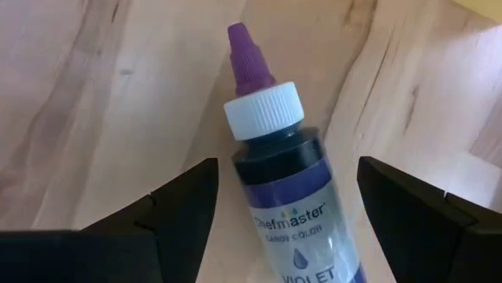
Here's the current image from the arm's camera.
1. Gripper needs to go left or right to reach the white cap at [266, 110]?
left
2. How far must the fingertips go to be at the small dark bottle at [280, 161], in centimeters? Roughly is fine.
approx. 2 cm
